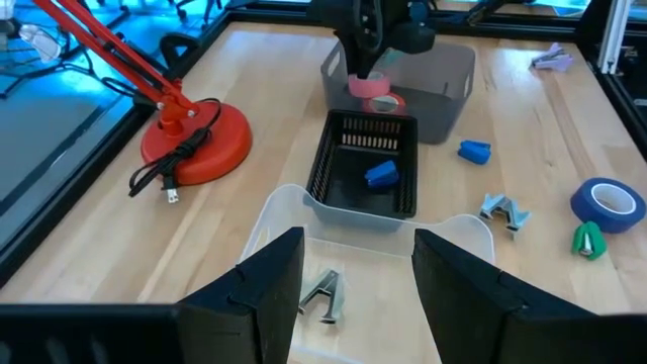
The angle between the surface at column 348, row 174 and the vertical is 89°.
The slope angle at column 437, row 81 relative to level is 74°.
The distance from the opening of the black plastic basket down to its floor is 5 cm.
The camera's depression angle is 49°.
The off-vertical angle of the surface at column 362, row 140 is 14°.
